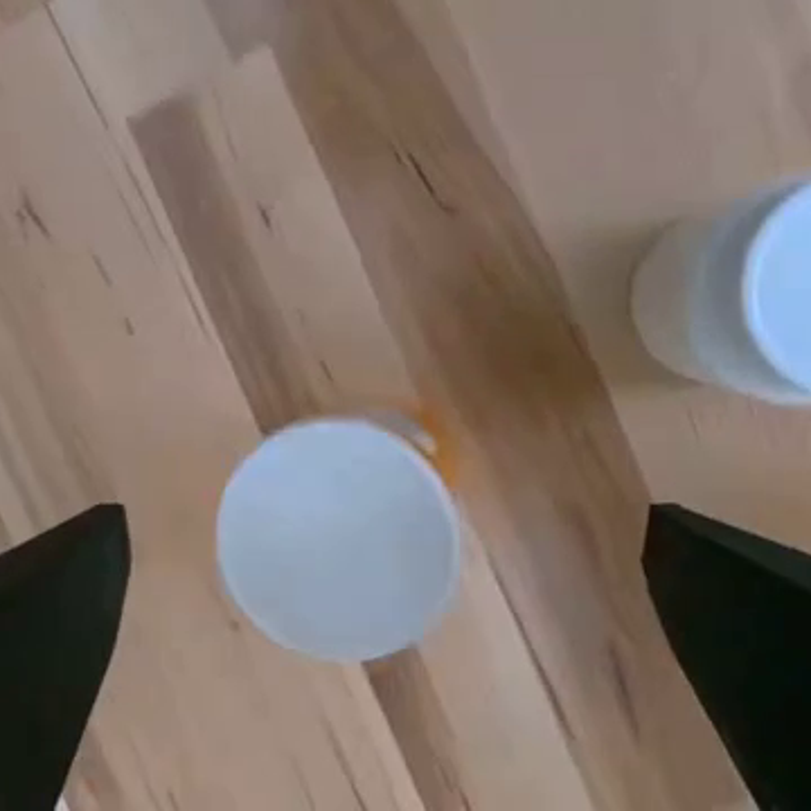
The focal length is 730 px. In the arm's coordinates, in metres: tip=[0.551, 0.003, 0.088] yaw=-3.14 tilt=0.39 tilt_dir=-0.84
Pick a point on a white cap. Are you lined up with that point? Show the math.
White cap: at (336, 537)
Where the gripper would land: (416, 504)
Gap right in the image ≈ -0.014 m
Gap up in the image ≈ -0.006 m
Image right, in the arm's axes = (cos(yaw), sin(yaw)) = (cos(-3.14), sin(-3.14)) = (-1.000, -0.002)
Image up, in the arm's axes = (-sin(yaw), cos(yaw)) = (0.002, -1.000)
Move = gap right × image right + gap up × image up = -0.014 × (-1.000, -0.002) + (-0.006) × (0.002, -1.000) = (0.014, 0.006) m
New position = tip + move = (0.551, 0.003) + (0.014, 0.006) = (0.565, 0.009) m
Distance to move = √(0.014² + 0.006²) = 0.015 m
Lined up (within 0.02 m)? 0.015 < 0.02, so yes
